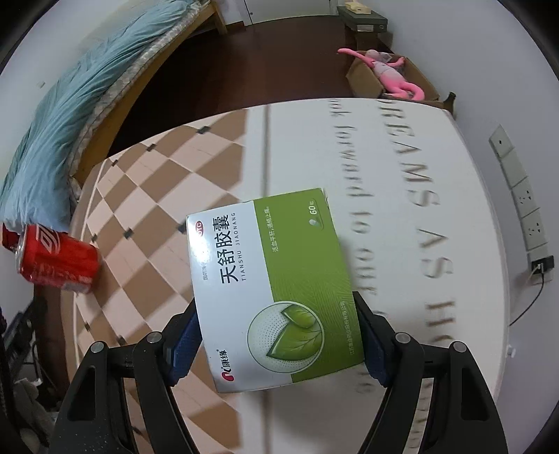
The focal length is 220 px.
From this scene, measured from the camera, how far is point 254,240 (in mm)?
90

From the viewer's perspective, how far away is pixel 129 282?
0.18m

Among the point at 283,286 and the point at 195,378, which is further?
the point at 195,378

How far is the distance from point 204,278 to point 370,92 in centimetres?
78.1

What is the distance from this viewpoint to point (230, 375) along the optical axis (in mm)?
75

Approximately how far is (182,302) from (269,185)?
12.3 centimetres

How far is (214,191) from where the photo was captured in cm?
18.8

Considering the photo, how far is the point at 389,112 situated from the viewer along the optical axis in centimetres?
18.1

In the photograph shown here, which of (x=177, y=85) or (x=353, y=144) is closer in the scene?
(x=353, y=144)

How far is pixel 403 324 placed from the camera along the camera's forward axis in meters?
0.13

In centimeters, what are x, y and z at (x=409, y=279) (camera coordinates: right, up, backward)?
(9.7, -3.2, -13.6)

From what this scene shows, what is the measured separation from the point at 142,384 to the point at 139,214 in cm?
20.4

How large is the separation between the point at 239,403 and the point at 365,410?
0.319 ft

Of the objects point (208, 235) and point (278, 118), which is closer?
point (208, 235)

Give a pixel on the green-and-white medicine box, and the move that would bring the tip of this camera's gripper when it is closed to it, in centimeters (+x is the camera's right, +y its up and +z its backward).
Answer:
(269, 279), offset (-0.5, 1.9, 4.4)

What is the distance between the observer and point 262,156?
0.19 meters

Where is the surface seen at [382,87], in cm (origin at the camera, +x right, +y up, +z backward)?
(32.9, 47.6, -50.4)

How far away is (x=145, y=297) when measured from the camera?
17.1 centimetres
